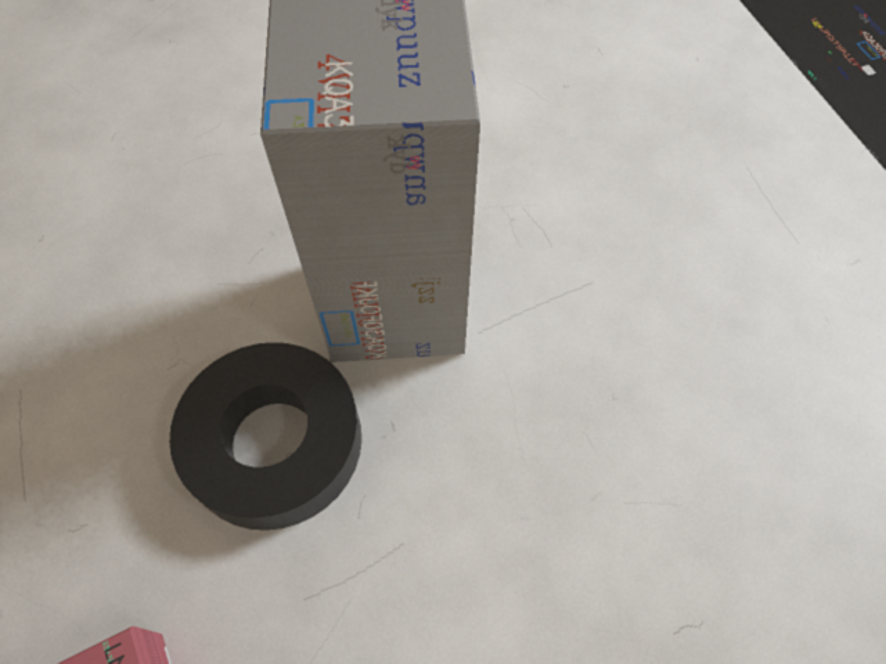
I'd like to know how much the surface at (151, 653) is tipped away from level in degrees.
90°
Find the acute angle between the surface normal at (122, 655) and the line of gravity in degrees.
0°
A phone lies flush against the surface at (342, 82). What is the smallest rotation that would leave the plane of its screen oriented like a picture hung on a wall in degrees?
90°
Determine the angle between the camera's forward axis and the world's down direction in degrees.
28°
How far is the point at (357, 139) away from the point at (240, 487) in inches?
5 in
